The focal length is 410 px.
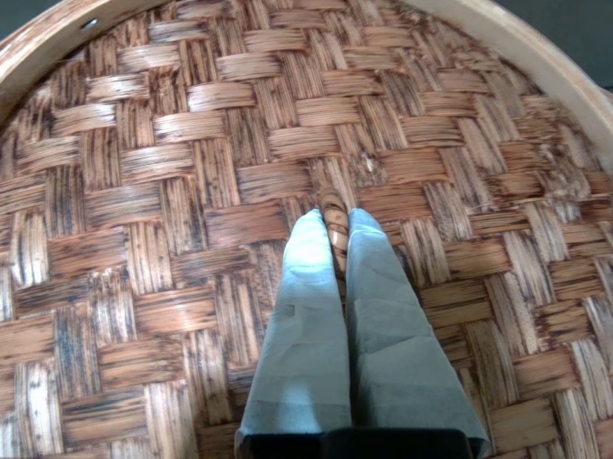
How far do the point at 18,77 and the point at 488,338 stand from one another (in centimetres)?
20.4

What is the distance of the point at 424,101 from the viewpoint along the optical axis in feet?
0.579

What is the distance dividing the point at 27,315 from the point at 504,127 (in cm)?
19.9

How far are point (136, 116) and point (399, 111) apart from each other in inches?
4.24

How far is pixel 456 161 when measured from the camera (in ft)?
0.556

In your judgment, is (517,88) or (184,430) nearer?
(184,430)

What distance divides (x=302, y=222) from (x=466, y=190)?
0.070 m

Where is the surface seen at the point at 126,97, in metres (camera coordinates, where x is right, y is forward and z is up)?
(-0.073, 0.164, 0.054)

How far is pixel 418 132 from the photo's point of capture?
17.2 centimetres

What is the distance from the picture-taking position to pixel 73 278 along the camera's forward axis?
0.463 feet

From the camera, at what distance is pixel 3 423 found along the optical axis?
12.7 centimetres

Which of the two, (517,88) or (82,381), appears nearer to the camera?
(82,381)

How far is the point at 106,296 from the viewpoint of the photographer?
142mm

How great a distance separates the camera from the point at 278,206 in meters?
0.157

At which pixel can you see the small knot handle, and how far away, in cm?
(334, 213), 15.4 cm

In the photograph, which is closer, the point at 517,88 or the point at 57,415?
the point at 57,415

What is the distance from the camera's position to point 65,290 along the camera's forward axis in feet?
0.460

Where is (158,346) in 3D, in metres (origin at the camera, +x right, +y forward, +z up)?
(-0.051, 0.139, -0.040)
